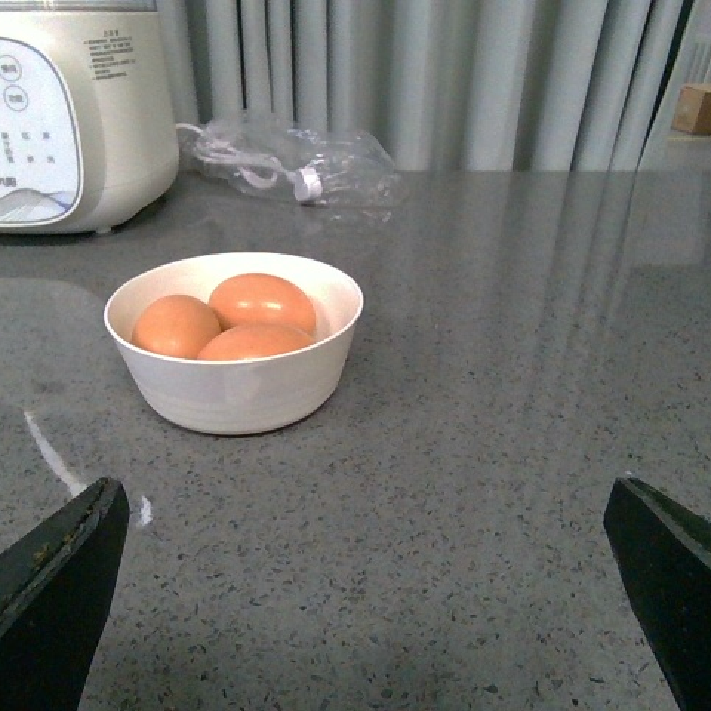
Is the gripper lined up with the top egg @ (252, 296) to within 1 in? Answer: nope
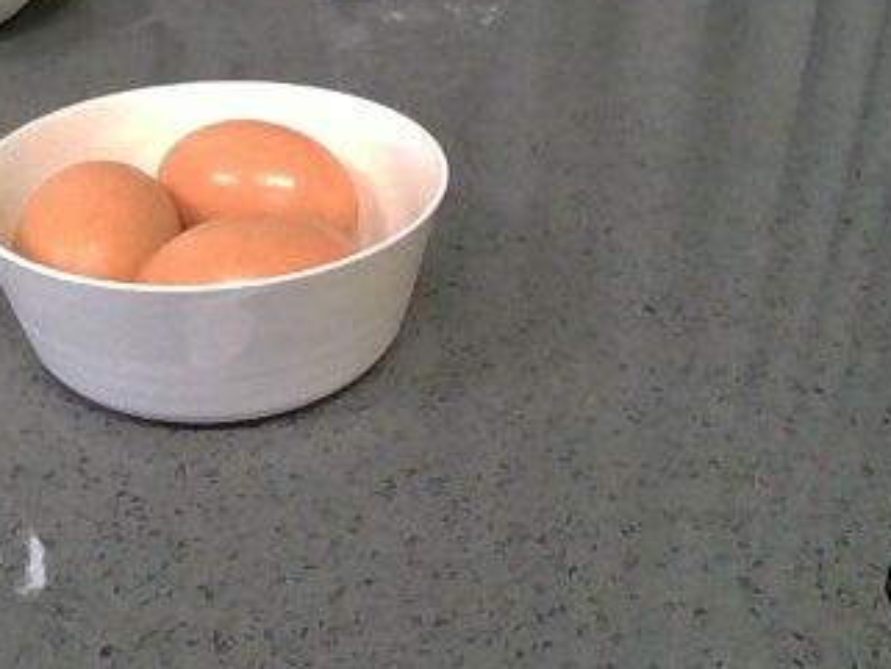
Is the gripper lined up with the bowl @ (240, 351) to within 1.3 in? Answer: nope
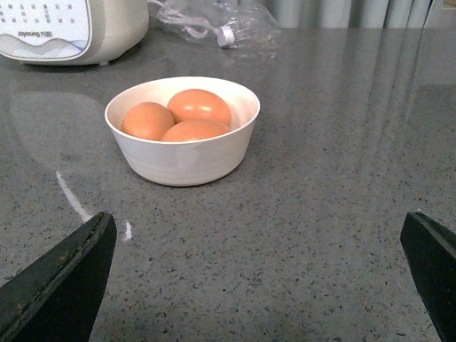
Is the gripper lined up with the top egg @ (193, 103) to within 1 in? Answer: nope
